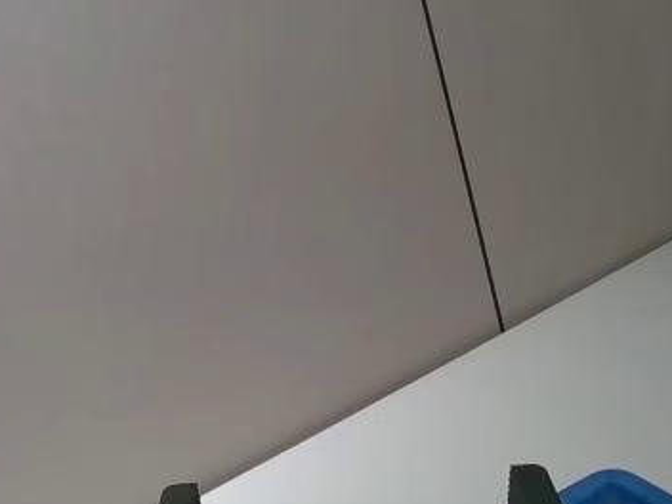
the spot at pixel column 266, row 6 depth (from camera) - 52 centimetres.
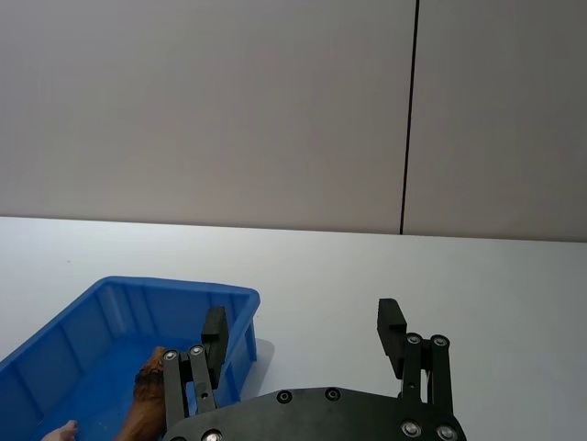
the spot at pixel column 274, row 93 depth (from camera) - 52 centimetres.
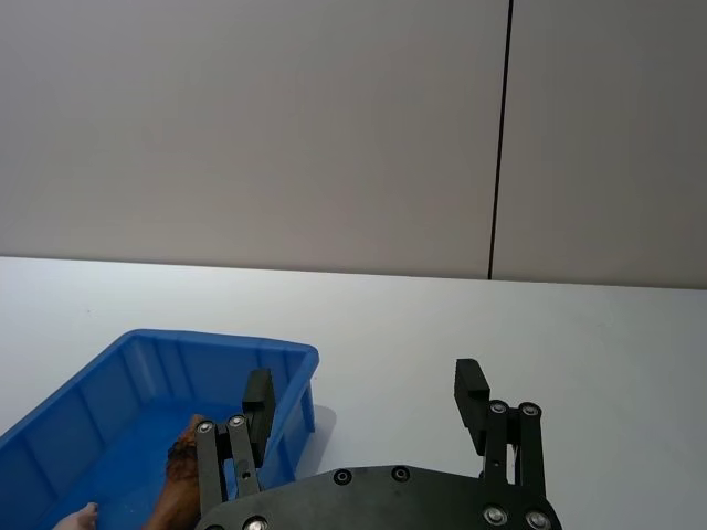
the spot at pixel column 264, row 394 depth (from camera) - 16 centimetres.
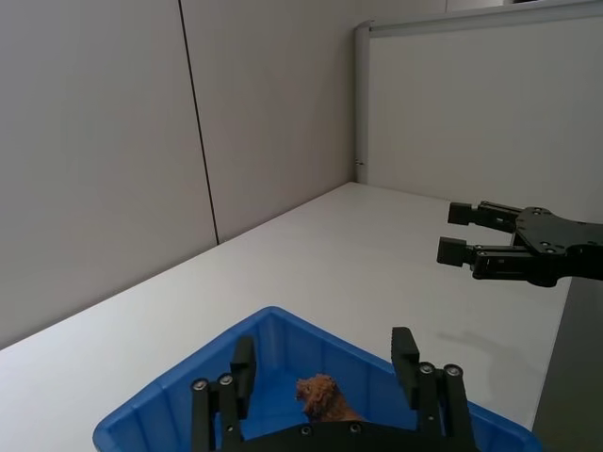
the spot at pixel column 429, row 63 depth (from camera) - 72 centimetres.
